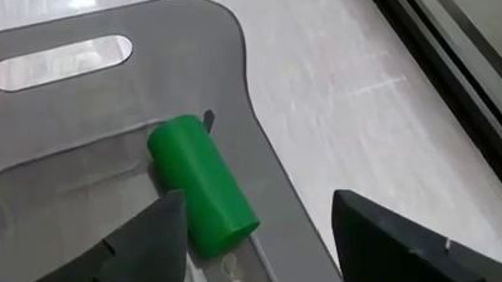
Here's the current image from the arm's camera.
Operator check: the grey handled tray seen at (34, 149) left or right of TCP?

Left.

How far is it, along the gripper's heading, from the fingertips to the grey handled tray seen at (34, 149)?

Approximately 0.094 m.

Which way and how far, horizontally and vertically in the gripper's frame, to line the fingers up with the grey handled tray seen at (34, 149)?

0.102 m to the left and 0.021 m down.

